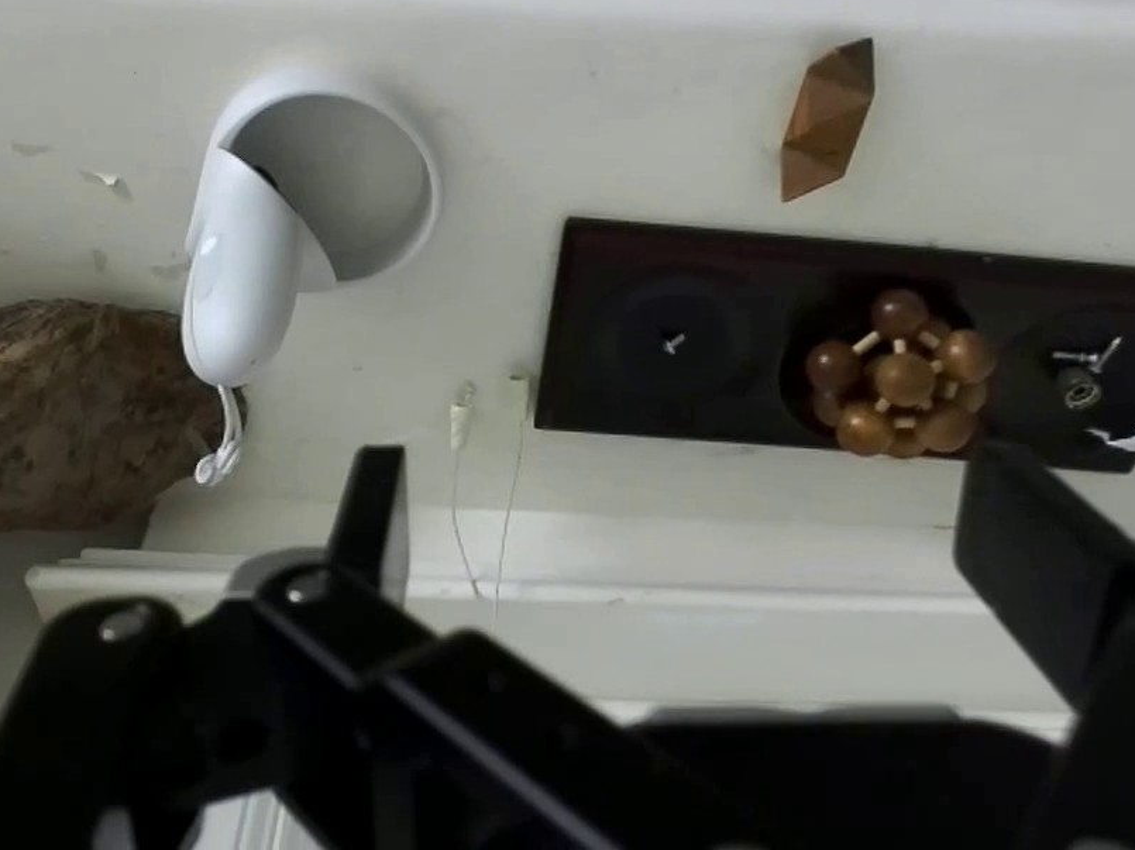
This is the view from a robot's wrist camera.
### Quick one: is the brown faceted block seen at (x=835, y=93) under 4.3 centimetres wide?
yes

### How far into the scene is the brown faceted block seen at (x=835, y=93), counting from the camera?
It's 0.392 metres away.

